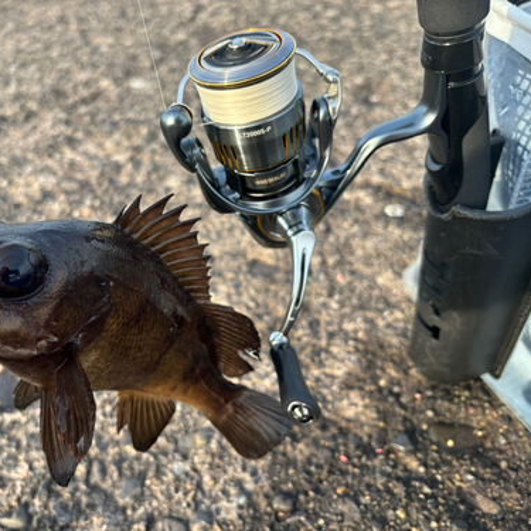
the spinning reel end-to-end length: 5.0 inches
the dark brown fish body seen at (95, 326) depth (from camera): 10.5 inches
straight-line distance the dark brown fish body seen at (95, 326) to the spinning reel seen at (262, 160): 3.0 inches
